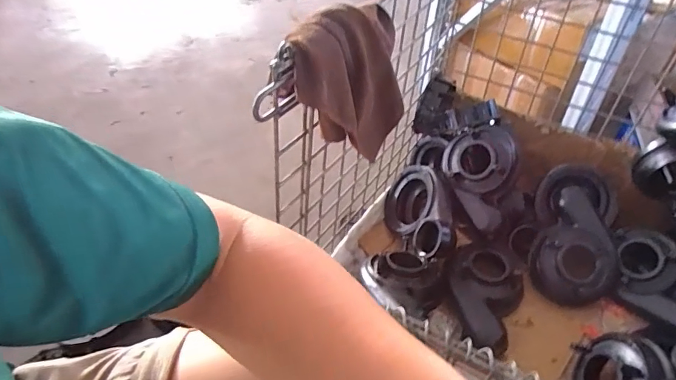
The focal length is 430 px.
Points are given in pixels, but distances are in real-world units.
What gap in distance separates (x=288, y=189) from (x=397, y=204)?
16.07 inches

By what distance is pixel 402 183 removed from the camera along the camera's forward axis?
0.895m

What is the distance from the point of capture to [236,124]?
1.626 meters

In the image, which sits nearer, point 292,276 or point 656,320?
point 292,276

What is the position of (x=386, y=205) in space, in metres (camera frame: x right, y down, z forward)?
(0.103, 0.033, 0.896)

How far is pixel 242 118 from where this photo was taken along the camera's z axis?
1625 millimetres

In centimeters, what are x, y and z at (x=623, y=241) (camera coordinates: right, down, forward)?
(52.8, 9.5, 74.6)

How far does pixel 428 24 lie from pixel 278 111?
0.404 metres

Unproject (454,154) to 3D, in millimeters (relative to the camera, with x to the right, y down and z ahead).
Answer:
(225, -68, 804)

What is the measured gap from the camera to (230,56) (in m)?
1.888

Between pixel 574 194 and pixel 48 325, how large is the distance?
80.6cm

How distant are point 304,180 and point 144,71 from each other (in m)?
1.469

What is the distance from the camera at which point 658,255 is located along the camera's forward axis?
699 mm

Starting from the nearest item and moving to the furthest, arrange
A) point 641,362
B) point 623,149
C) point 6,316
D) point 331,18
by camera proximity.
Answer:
point 6,316 < point 331,18 < point 641,362 < point 623,149

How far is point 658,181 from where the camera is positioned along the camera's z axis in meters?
0.728

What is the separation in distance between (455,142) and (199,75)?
1.201 meters

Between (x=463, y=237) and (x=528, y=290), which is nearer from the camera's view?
(x=528, y=290)

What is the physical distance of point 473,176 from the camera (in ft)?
2.565

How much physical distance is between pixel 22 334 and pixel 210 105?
4.981 ft

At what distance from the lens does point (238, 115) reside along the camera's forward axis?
1.630 m

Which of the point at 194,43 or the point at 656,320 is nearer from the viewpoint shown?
the point at 656,320

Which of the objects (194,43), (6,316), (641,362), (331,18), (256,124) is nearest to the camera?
(6,316)

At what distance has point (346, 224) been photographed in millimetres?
771
